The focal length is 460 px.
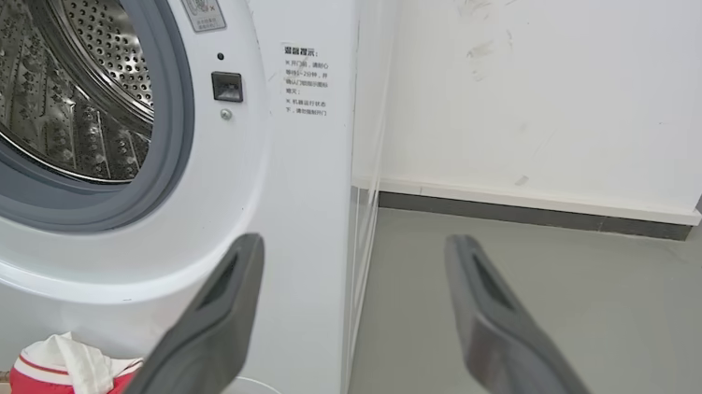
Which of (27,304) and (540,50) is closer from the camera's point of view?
(27,304)

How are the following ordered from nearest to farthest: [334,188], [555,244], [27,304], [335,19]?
[335,19], [334,188], [27,304], [555,244]

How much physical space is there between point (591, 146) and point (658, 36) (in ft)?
0.719

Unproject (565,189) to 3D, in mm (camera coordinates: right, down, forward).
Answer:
(451, -17, 984)

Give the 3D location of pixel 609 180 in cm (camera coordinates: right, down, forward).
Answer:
(53.2, -3.4, 95.7)

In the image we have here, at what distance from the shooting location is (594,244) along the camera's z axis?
3.258ft

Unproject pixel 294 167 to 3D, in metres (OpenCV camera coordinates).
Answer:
(-0.044, -0.023, 0.363)

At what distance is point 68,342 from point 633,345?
83.2 centimetres

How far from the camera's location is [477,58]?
887 millimetres

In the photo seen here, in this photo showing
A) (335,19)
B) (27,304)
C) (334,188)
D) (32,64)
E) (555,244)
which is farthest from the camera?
(555,244)

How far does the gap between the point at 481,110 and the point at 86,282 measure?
2.456 ft

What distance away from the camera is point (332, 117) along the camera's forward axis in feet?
1.105

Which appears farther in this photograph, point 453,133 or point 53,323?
point 453,133

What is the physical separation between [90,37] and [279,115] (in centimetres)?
62.4

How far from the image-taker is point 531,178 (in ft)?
3.238

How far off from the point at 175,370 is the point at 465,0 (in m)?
0.886

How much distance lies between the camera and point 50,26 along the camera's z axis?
755mm

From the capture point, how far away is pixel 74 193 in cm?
50.3

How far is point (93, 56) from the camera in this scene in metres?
0.796

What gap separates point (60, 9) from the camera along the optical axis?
761mm

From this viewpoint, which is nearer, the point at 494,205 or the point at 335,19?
the point at 335,19

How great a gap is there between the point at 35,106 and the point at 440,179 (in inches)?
29.86

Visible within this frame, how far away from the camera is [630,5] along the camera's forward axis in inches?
31.25
